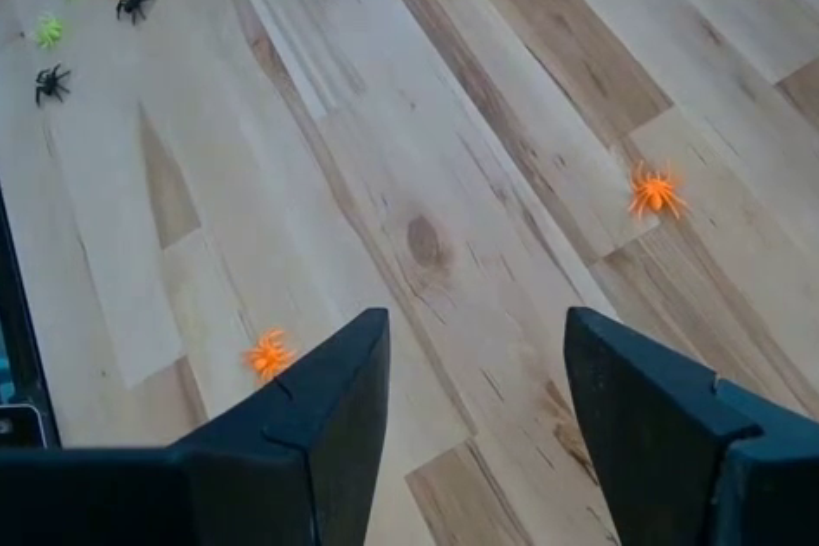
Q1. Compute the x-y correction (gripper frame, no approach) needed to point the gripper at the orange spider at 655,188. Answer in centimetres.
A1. right 10.4 centimetres, then down 2.4 centimetres

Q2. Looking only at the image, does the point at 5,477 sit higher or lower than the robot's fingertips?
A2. lower

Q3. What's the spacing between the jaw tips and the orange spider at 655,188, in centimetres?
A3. about 21.3 centimetres

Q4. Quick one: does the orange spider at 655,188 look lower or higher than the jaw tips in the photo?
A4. higher

